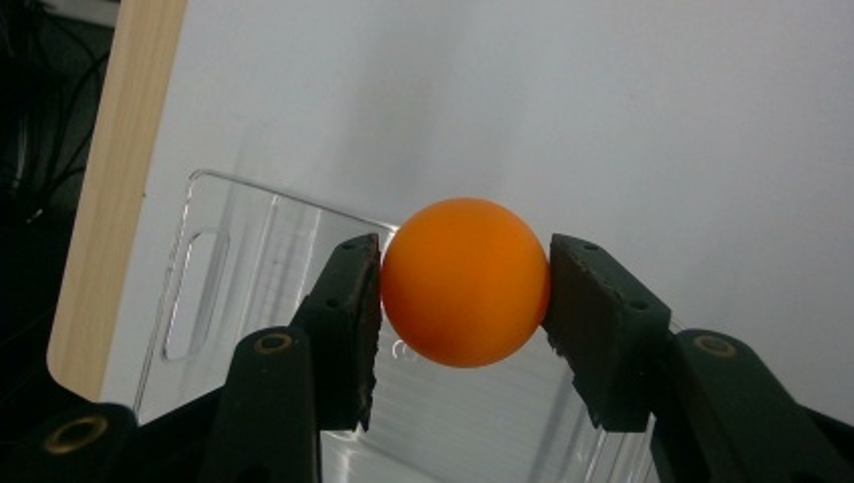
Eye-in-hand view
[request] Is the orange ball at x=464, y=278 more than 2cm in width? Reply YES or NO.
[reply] YES
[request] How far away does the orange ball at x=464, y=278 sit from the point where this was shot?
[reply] About 8.4cm.
